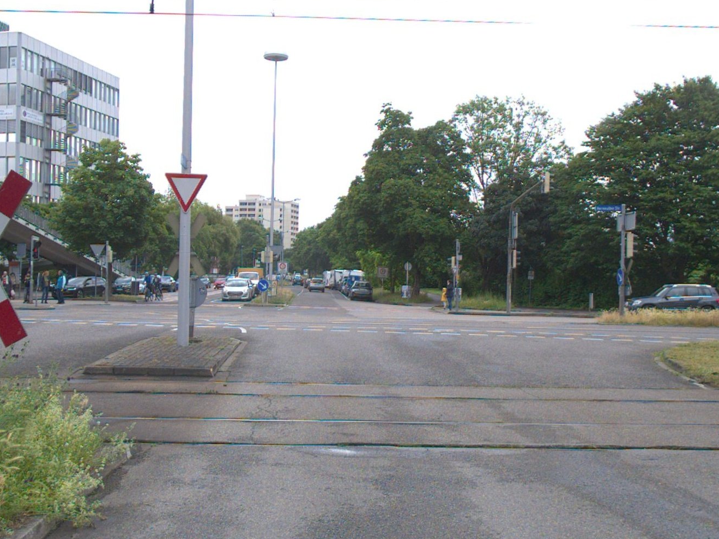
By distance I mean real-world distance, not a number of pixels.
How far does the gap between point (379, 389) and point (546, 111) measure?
58676 millimetres

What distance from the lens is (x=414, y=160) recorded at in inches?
2618

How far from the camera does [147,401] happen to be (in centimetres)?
1049

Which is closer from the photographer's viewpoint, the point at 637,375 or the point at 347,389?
the point at 347,389

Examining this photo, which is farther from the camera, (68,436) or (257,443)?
(257,443)

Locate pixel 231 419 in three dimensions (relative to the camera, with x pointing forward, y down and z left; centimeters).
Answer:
(950, 156, 139)

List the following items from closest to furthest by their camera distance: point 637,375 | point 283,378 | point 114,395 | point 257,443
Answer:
point 257,443
point 114,395
point 283,378
point 637,375

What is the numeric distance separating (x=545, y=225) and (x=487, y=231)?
157 inches

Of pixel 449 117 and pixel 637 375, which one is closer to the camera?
pixel 637 375

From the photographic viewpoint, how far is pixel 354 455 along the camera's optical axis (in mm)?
7726

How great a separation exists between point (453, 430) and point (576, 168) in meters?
51.9

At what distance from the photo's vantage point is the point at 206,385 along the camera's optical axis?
12.5 meters

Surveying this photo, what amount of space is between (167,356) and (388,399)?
5037 millimetres

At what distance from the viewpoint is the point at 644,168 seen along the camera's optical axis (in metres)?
53.7

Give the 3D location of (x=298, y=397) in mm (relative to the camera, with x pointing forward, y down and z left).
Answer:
(11342, 1575, 782)

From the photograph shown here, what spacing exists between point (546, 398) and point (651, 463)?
4428mm

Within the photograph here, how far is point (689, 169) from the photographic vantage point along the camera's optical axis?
178 feet

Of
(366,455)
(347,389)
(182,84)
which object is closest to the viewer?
(366,455)

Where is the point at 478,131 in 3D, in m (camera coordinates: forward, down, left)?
(66.44, -9.83, -8.82)

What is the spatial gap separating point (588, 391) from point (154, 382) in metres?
6.26

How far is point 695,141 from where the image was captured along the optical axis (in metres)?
53.9

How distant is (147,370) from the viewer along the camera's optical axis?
13.4m

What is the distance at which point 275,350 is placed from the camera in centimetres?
1724
